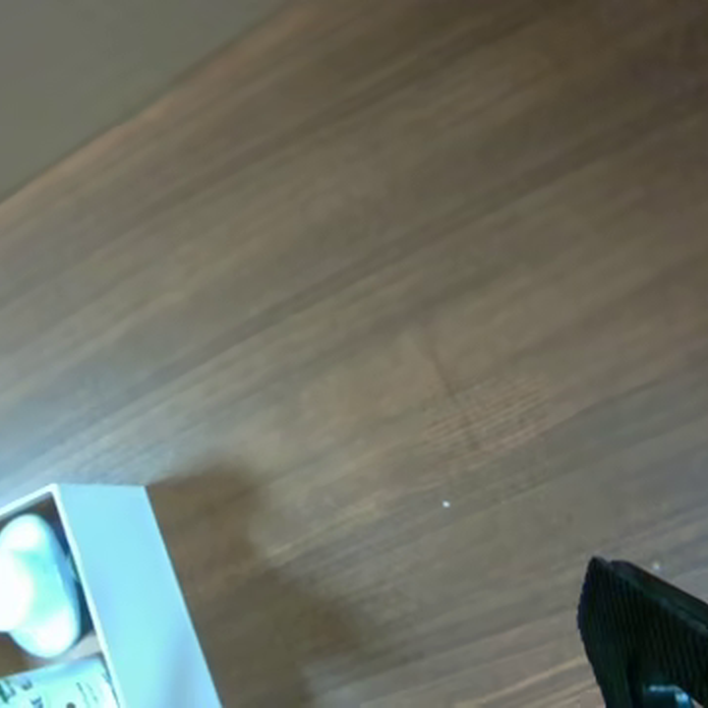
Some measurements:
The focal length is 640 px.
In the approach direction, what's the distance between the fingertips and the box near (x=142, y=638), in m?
0.19 m
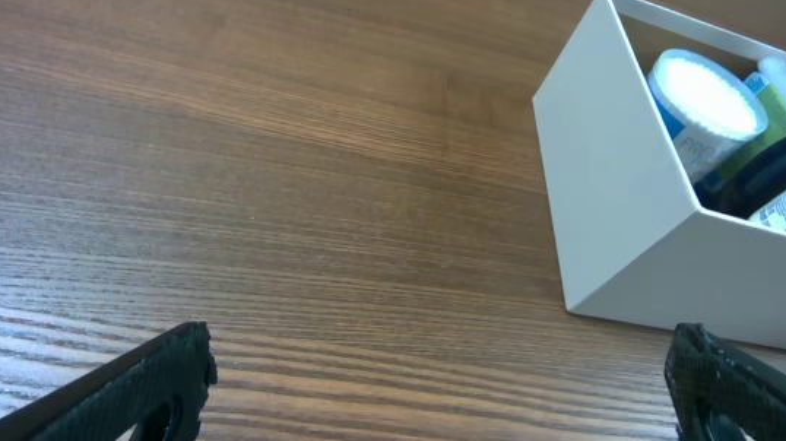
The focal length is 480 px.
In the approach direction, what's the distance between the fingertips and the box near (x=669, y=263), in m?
0.11 m
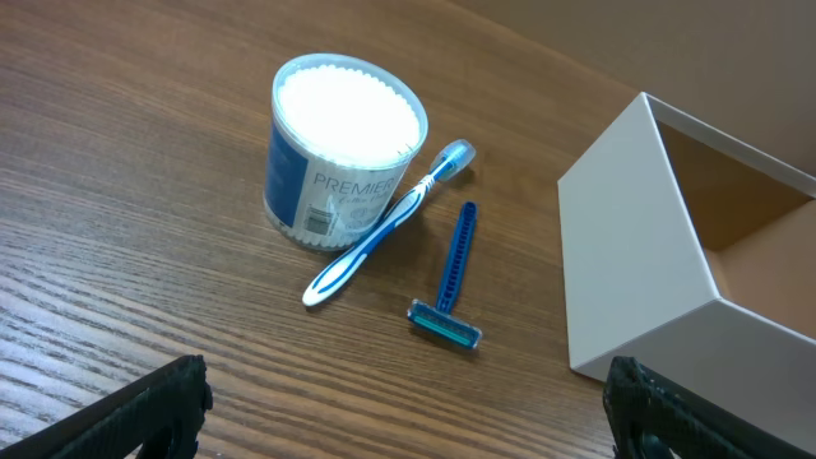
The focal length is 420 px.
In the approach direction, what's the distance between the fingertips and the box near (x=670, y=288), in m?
0.11 m
